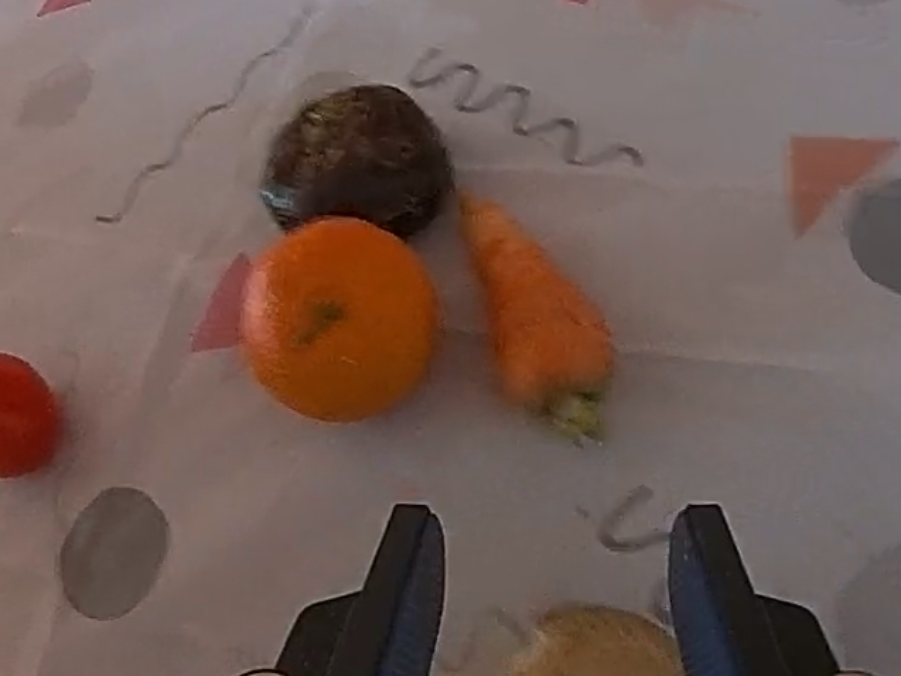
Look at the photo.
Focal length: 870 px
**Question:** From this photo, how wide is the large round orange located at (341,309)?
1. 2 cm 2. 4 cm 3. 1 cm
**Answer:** 2

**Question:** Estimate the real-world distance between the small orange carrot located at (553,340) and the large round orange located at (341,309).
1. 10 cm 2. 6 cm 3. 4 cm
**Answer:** 3

